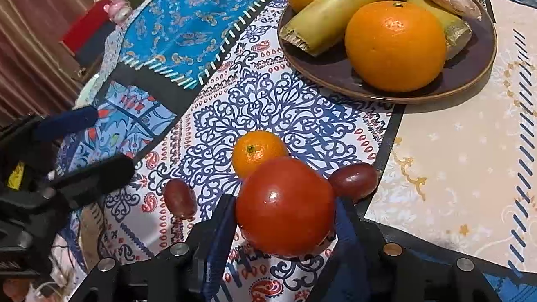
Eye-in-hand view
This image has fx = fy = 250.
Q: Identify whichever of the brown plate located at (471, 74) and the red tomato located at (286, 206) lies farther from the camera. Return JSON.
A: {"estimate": "brown plate"}
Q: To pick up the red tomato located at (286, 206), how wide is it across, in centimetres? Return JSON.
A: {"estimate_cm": 4.5}
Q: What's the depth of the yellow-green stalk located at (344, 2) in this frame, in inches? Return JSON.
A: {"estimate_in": 6.1}
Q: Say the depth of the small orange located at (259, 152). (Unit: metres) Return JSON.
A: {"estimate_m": 0.140}
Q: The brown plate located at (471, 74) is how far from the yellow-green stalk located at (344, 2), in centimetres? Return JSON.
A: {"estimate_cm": 10.1}
